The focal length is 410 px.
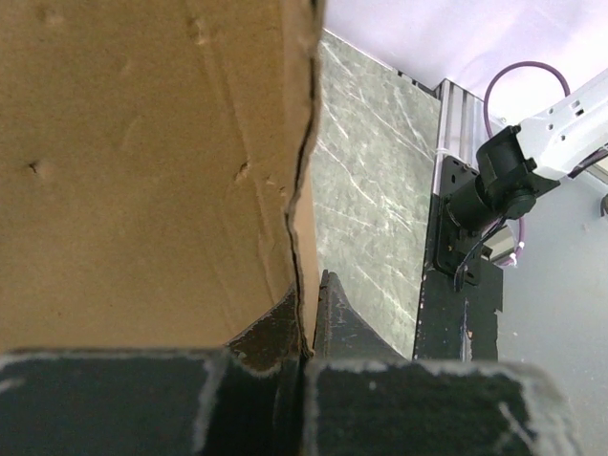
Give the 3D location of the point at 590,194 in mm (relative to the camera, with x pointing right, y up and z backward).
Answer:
(546, 64, -738)

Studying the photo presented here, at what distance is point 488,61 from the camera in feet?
2.196

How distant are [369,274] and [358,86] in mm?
302

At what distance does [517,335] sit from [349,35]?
1.669 feet

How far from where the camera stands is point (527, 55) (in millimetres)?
643

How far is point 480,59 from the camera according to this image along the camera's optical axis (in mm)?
672

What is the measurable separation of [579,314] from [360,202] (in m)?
0.377

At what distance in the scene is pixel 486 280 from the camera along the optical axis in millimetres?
523

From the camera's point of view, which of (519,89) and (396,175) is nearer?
(396,175)

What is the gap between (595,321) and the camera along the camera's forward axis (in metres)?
0.575

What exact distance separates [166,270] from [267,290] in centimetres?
2.8

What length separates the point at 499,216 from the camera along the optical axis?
481 mm

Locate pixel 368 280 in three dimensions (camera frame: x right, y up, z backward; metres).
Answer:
(0.073, -0.059, -0.457)

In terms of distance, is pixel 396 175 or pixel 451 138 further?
pixel 451 138

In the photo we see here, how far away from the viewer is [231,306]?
11.8 centimetres

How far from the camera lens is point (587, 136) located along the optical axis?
14.91 inches

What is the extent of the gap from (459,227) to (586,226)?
328mm

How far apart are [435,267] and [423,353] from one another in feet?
0.367

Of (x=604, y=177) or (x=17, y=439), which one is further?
(x=604, y=177)

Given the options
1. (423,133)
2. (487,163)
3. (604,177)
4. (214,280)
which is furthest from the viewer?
(604,177)

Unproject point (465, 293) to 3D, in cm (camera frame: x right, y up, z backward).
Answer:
(20.2, -8.1, -50.0)

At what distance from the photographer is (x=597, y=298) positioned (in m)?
0.603

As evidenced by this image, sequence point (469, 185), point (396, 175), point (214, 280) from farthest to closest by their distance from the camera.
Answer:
point (396, 175) > point (469, 185) > point (214, 280)
